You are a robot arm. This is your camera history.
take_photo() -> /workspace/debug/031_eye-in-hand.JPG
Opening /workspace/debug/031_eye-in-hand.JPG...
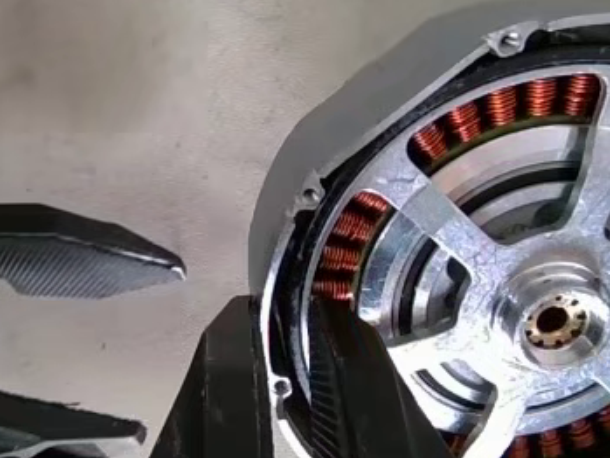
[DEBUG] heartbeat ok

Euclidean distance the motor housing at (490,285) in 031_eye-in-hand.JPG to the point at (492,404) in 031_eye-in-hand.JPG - 0.018 m
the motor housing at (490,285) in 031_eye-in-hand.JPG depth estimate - 0.099 m
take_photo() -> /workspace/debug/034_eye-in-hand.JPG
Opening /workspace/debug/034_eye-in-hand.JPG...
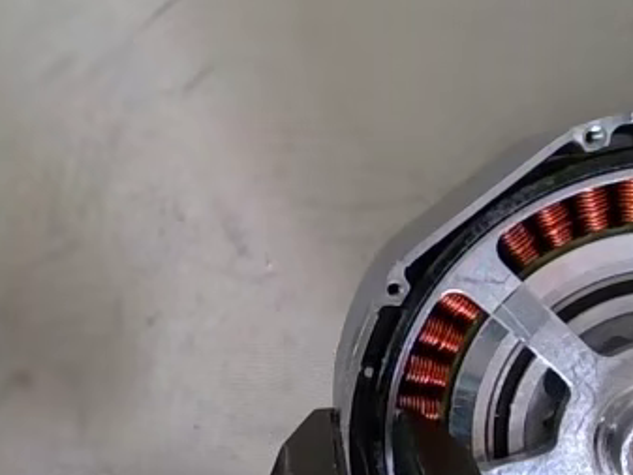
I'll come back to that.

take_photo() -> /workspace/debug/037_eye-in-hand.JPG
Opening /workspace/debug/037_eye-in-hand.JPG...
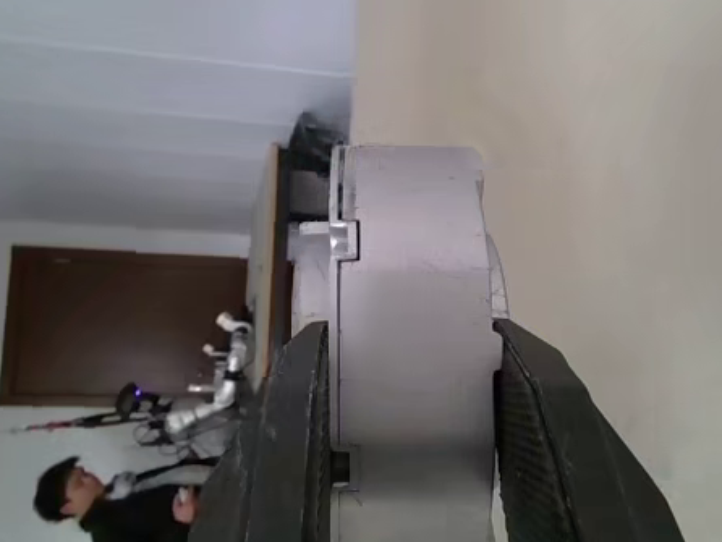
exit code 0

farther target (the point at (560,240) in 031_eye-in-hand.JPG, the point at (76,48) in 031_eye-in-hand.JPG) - the point at (76,48) in 031_eye-in-hand.JPG
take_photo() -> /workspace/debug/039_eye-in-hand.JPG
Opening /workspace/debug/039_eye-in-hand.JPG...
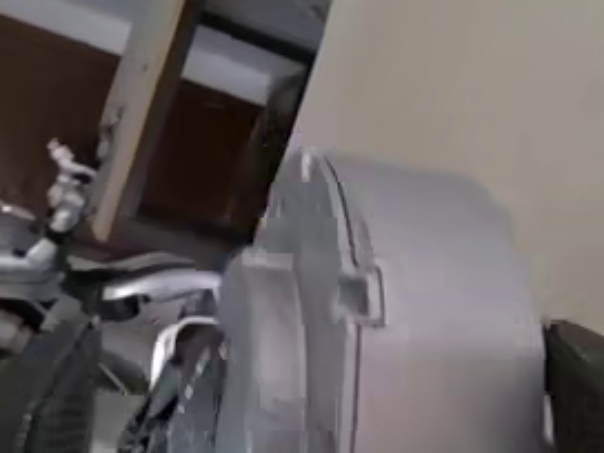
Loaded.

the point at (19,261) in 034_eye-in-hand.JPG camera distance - 0.186 m
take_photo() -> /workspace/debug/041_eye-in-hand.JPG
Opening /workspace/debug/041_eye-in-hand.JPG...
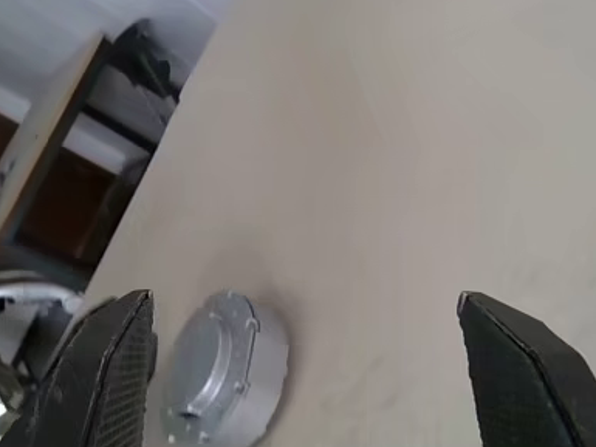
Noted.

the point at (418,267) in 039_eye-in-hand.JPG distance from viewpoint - 0.101 m
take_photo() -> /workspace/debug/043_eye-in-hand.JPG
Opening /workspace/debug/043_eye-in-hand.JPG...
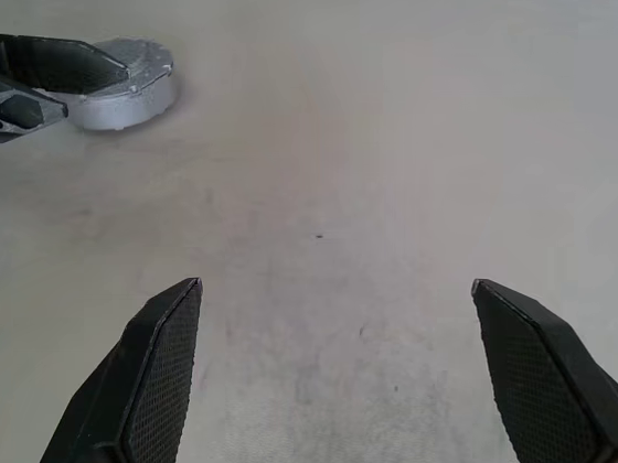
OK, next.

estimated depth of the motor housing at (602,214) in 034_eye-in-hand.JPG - 0.098 m
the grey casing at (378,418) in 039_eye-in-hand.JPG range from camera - 0.093 m
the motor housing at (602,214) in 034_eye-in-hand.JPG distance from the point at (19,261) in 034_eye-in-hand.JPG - 0.143 m
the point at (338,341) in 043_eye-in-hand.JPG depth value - 0.192 m
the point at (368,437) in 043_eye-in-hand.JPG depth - 0.163 m
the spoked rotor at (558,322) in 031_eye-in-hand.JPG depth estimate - 0.102 m
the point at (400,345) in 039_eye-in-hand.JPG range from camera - 0.095 m
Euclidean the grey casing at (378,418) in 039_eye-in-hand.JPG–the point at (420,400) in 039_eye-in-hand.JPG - 0.005 m
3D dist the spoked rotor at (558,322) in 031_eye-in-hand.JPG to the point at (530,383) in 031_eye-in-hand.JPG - 0.010 m
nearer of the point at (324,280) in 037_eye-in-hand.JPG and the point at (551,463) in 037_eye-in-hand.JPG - the point at (551,463) in 037_eye-in-hand.JPG
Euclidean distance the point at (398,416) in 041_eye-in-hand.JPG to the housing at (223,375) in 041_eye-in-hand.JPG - 0.097 m
